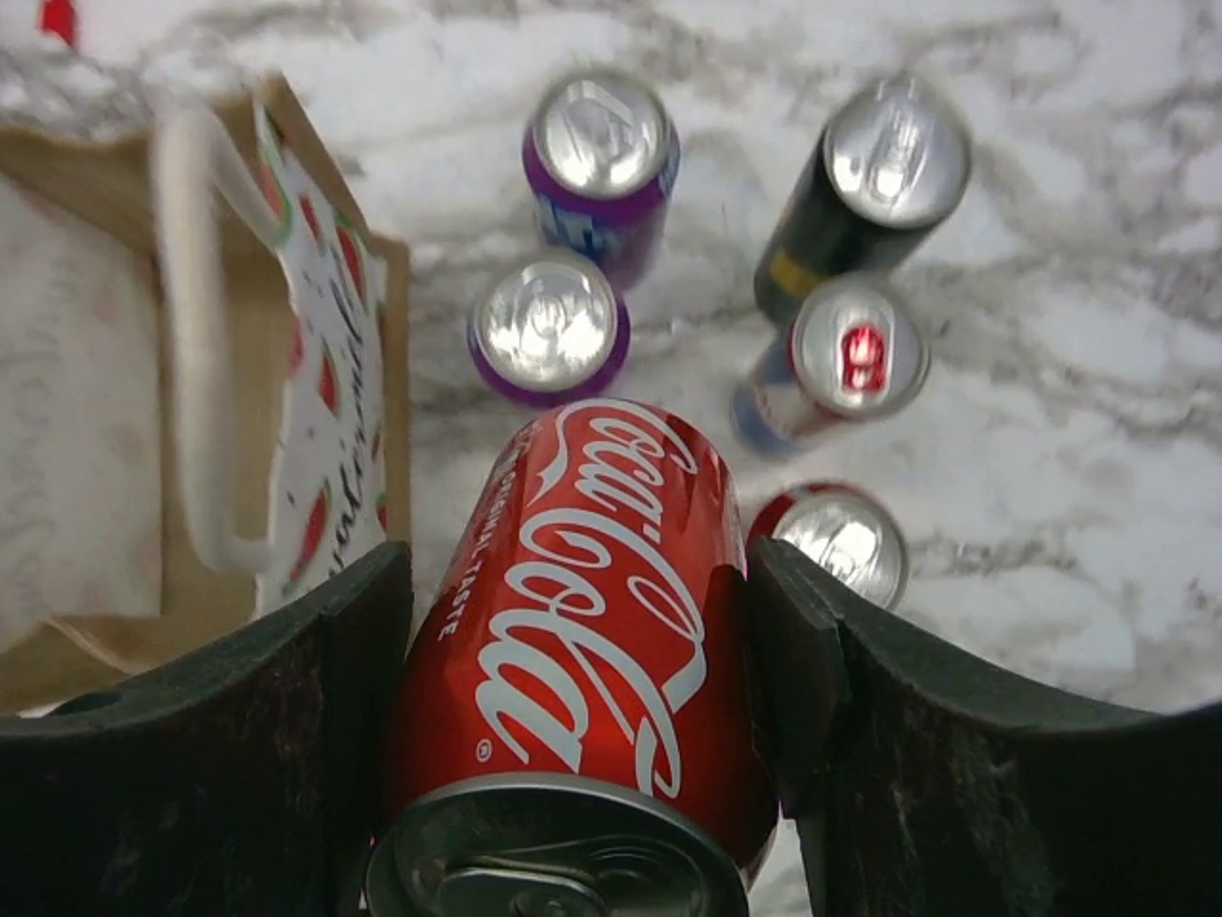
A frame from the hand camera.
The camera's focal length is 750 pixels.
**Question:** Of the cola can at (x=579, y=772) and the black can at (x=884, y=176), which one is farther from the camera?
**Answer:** Looks like the black can.

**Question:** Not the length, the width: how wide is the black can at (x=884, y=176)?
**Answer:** I'd estimate 5.1 centimetres.

